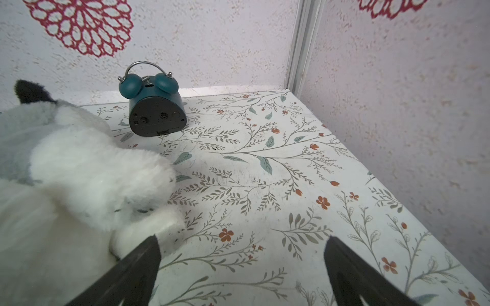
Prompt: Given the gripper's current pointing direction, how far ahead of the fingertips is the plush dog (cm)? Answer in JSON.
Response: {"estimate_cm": 1.2}

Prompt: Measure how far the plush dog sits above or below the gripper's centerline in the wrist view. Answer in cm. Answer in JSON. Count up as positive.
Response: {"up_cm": 2.5}

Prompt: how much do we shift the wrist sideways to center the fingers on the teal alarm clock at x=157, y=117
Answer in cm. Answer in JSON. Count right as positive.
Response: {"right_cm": -14.1}

